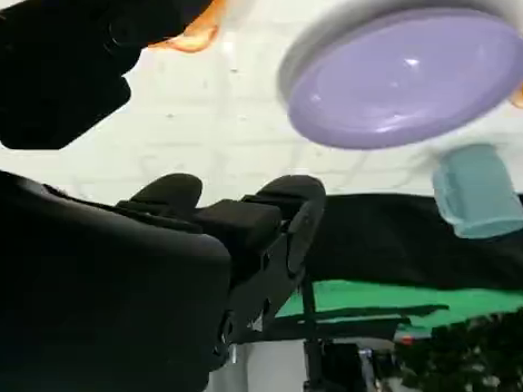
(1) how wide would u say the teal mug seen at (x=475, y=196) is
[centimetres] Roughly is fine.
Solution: About 9 centimetres
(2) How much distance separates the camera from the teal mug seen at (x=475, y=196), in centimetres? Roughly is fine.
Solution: About 50 centimetres
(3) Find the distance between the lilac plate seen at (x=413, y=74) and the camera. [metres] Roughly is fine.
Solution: About 0.37 metres
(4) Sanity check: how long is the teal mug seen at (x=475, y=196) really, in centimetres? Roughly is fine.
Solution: About 12 centimetres
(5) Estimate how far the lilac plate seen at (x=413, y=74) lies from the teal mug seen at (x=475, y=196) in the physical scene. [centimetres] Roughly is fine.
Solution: About 22 centimetres
